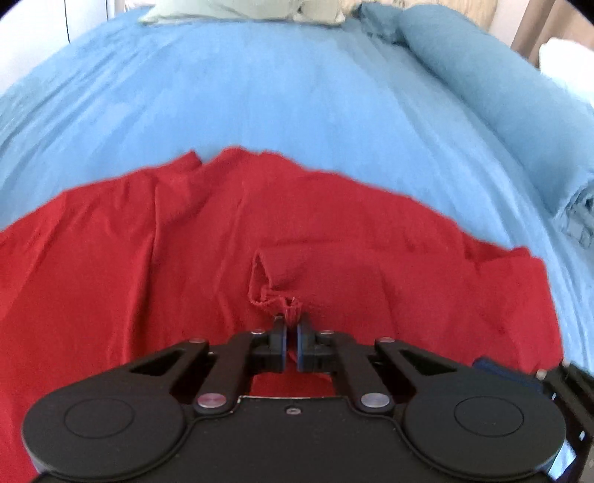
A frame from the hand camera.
<question>Depth reading at the surface at (253, 58)?</question>
<answer>Roughly 38.6 cm from the viewpoint.</answer>
<question>Which object, the surface at (169, 249) or the surface at (304, 414), has more distance to the camera?</question>
<answer>the surface at (169, 249)</answer>
<question>From the camera, how far is the surface at (297, 278)?</question>
<answer>That's 16.5 cm.</answer>
<question>Which is nearer to us in this shot, the surface at (232, 119) or the surface at (433, 279)?</question>
<answer>It's the surface at (433, 279).</answer>
<question>Find the distance between the surface at (296, 381) and the camera.</question>
<answer>The camera is 13.9 cm from the surface at (296, 381).</answer>
<question>Give an estimate of the distance between the surface at (304, 414) and the surface at (232, 119).</question>
<answer>Estimated: 29.2 cm.</answer>
